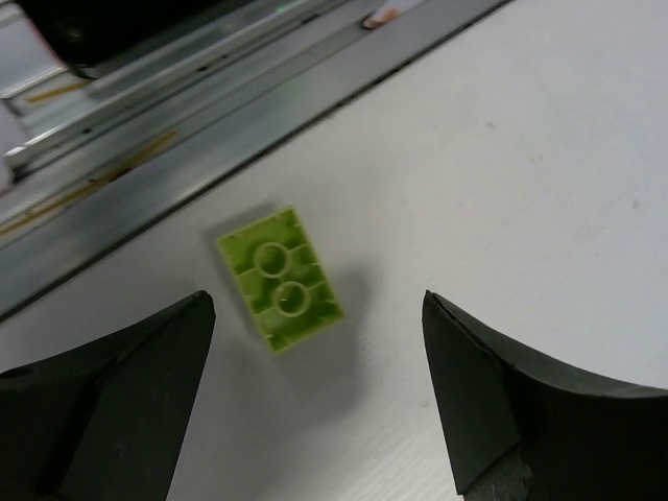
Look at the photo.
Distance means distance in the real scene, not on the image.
The vector from point (558, 258) to point (532, 388) has a length of 17.2 centimeters.
Looking at point (532, 388) and point (63, 349), what sits nearer the lens is point (532, 388).
Out of point (545, 403) and point (481, 25), closest to the camera is point (545, 403).
The depth of point (558, 258) minus the depth of point (168, 69) comes out to 5.3 centimeters.
The camera is separated from point (317, 46) by 19.0 centimeters.
